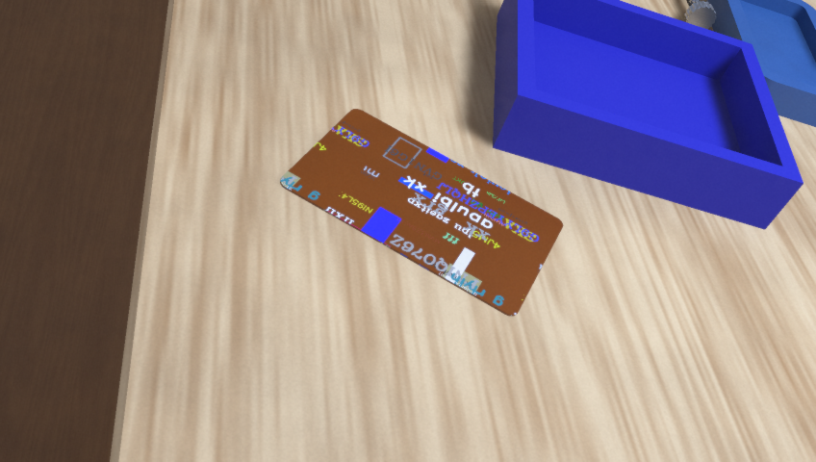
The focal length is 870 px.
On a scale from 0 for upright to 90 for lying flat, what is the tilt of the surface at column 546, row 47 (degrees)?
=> 90 deg.
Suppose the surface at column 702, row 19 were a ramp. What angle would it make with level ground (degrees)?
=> 90 deg.
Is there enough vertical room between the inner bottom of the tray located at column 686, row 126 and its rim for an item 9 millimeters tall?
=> Yes.
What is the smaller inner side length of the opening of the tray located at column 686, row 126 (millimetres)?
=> 84 millimeters.
